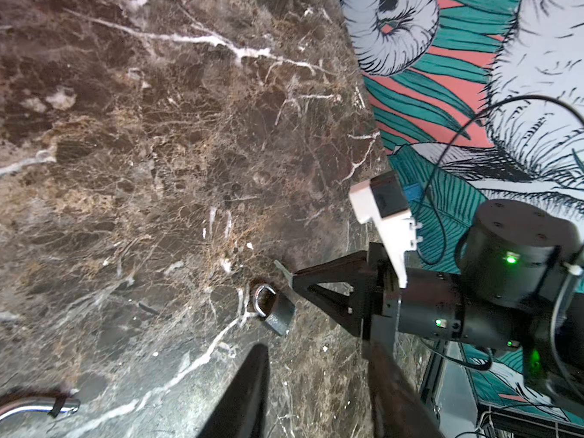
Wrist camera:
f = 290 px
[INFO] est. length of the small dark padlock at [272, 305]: 4.9 centimeters
